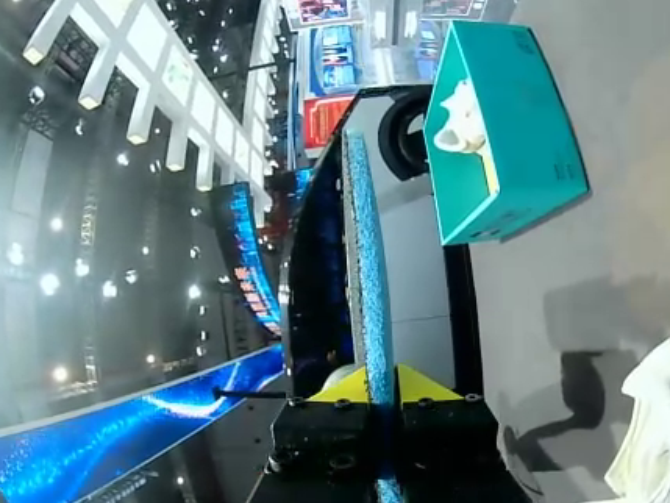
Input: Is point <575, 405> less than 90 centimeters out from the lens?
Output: yes
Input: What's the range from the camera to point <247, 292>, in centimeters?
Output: ~642.8 centimeters
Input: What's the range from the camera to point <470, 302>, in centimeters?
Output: ~257.3 centimeters
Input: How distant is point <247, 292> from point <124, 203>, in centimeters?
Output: ~297.2 centimeters
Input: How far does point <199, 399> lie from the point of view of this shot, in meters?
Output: ~5.768 meters
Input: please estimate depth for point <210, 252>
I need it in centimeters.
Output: ~655.4 centimeters
